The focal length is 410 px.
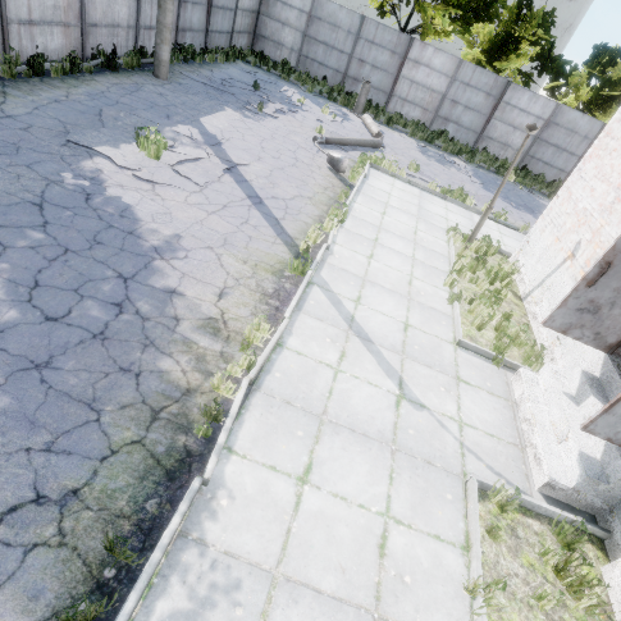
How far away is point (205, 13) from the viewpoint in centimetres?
1972

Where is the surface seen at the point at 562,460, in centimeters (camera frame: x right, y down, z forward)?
(357, 214, 561)

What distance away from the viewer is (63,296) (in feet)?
17.9

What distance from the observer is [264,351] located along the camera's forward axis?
564 cm

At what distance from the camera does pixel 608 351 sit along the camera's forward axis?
6655 millimetres

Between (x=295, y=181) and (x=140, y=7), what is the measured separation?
9431 millimetres

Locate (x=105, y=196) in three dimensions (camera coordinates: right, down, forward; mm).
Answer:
(-3749, -2042, 7750)

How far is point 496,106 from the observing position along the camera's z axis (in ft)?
79.5

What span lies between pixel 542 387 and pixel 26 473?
287 inches

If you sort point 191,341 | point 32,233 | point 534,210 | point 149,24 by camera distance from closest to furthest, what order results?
point 191,341 < point 32,233 < point 149,24 < point 534,210

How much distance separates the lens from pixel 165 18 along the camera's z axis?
13929 mm

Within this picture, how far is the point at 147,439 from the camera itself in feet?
13.8

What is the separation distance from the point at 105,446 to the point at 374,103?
2627 centimetres

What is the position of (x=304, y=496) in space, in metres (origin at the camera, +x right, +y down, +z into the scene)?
(-0.07, 2.02, 4.26)

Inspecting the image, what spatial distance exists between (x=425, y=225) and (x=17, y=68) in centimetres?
1140

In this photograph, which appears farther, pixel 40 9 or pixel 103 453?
pixel 40 9

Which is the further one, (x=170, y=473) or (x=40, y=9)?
(x=40, y=9)

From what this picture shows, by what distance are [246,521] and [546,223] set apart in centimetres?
1086

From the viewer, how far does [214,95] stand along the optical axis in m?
15.6

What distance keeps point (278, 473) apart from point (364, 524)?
3.52ft

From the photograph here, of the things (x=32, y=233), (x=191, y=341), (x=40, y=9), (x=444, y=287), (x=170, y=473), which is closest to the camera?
(x=170, y=473)

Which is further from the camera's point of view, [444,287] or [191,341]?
[444,287]

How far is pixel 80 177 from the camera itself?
799cm
